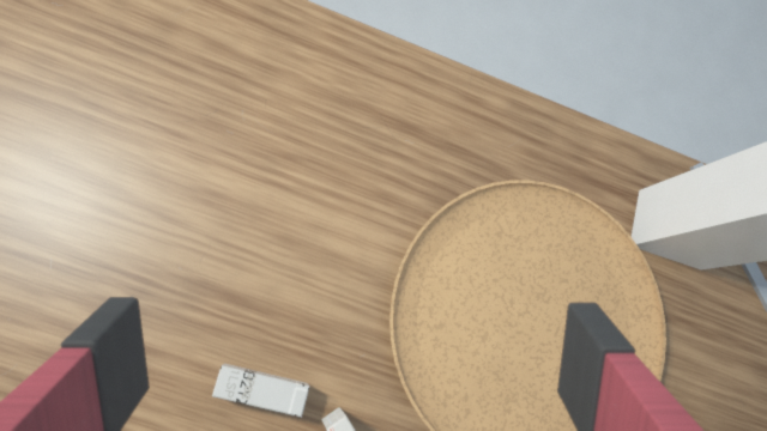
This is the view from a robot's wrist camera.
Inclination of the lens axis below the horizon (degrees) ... 74
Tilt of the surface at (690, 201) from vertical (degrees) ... 0
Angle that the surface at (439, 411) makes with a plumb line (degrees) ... 71
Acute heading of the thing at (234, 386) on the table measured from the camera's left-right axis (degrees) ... 14
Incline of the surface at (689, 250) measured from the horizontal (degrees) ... 90
